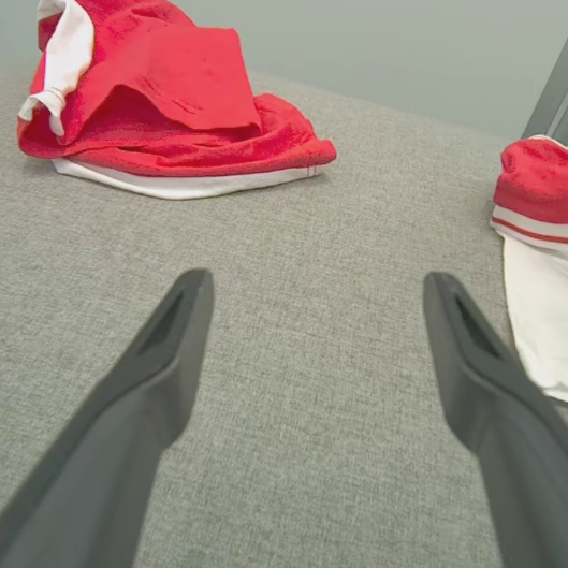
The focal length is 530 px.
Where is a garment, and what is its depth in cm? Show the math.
Position in the image: (146, 119)
Edge pixels: (38, 65), (314, 134)
Apparent size = sqrt((314 - 38)^2 + (134 - 65)^2) = 284 px
True size ≈ 16.5 cm
Distance from the camera = focal length * true size / apparent size = 530 * 16.5 / 284 = 30.8 cm
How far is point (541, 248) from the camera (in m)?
0.298
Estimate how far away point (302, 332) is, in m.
0.227
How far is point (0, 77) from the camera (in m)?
0.393
